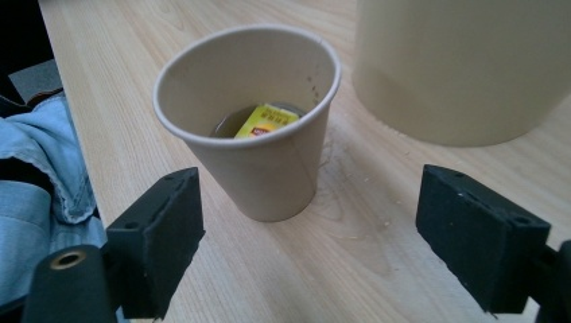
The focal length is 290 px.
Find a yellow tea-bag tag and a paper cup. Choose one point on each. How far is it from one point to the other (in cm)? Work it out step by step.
Yellow tea-bag tag: at (270, 117), depth ~ 16.3 cm
Paper cup: at (256, 63), depth ~ 14.9 cm
Gap in the image plane ~ 2.6 cm
Depth gap = 16.3 - 14.9 = 1.4 cm
Straight-line distance = sqrt(gap in the image plane**2 + depth gap**2) = sqrt(2.6**2 + 1.4**2) = 3.0 cm
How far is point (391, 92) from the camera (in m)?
0.177
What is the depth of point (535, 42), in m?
0.123
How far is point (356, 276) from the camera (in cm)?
14.6
